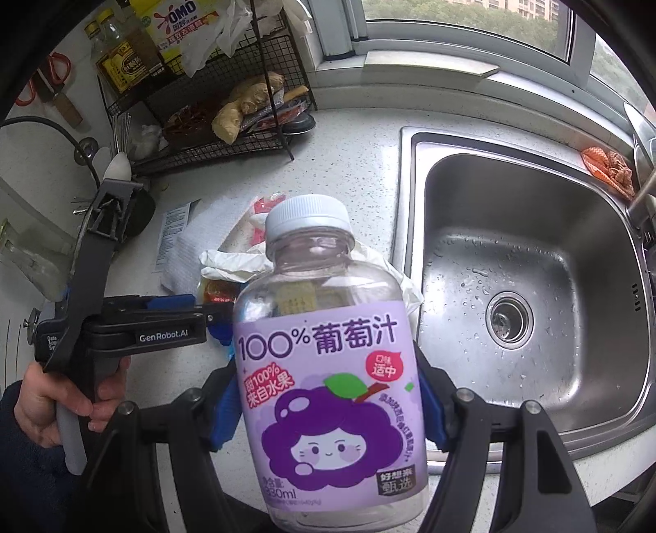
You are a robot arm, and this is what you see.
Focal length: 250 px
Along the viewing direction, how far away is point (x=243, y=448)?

18.4 cm

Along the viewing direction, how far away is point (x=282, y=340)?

7.4 cm

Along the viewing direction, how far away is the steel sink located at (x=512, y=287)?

37.5 cm

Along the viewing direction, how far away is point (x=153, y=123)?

37.8 cm

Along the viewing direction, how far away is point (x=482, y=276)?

39.6 cm

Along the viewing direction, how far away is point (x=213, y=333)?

21.4 cm

